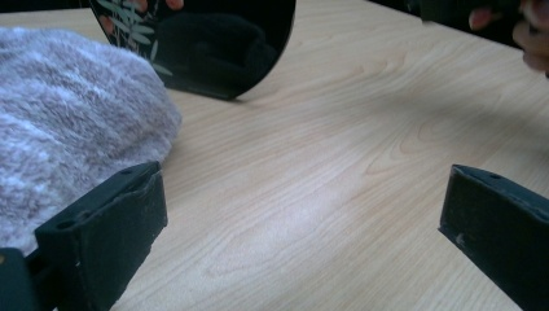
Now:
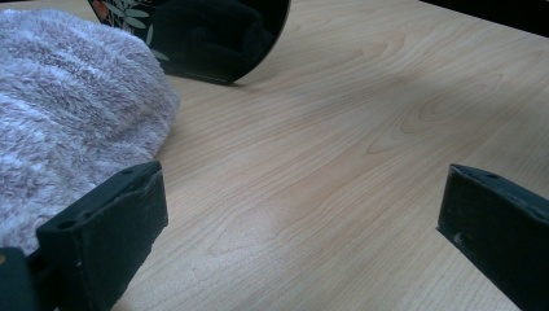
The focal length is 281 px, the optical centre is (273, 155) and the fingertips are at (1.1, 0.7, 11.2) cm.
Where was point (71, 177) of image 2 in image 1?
[72, 196]
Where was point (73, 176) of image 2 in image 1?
[74, 195]
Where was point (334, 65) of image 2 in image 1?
[335, 82]
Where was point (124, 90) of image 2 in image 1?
[128, 110]
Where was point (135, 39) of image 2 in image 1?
[140, 60]
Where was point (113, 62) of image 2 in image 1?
[118, 83]
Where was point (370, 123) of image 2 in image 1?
[370, 142]
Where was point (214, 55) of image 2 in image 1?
[217, 70]
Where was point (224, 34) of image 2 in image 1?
[227, 50]
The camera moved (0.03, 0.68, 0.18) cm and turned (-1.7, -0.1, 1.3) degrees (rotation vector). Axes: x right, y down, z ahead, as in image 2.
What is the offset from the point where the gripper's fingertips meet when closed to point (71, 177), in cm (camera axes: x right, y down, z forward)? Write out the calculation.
Match in image 1: (72, 196)
Lens distortion: small
With the camera's turn undone = (72, 196) rotated by (1.7, 0.1, -1.3) degrees = (74, 192)
Disparity in y = 192 − 177 = 15 px
Pixels from centre = 192 − 155 = 37 px
Depth = (focal length × move down − pixels from centre × move ahead) ÷ disparity = (281 × 0.68 − 37 × 0.18) ÷ 15 = (191.08 − 6.66) ÷ 15 = 184.42 ÷ 15 = 12.3 cm
Right of the camera = (x − centre x) × depth ÷ focal length = (71 − 273) × 12.3 ÷ 281 = -8.8 cm
Down from the camera = (y − centre y) × depth ÷ focal length = (177 − 155) × 12.3 ÷ 281 = 1.0 cm
Offset = (right, down, depth) − fingertips = (-8.8, 1.0, 12.3) − (1.1, 0.7, 11.2) = (-9.9, 0.3, 1.1) cm
Would closing now pinch that exact spot? no
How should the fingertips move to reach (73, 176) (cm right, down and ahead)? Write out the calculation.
Match in image 1: (74, 195)
Lens distortion: small
With the camera's turn undone = (74, 195) rotated by (1.7, 0.1, -1.3) degrees = (76, 191)
Disparity in y = 191 − 176 = 15 px
Pixels from centre = 191 − 155 = 36 px
Depth = (focal length × move down − pixels from centre × move ahead) ÷ disparity = (281 × 0.68 − 36 × 0.18) ÷ 15 = (191.08 − 6.48) ÷ 15 = 184.6 ÷ 15 = 12.3 cm
Right of the camera ≈ -8.9 cm
Down from the camera ≈ 1.0 cm
Offset = (right, down, depth) − fingertips = (-8.9, 1.0, 12.3) − (1.1, 0.7, 11.2) = (-10.0, 0.3, 1.1) cm
Would closing now pinch that exact spot? no
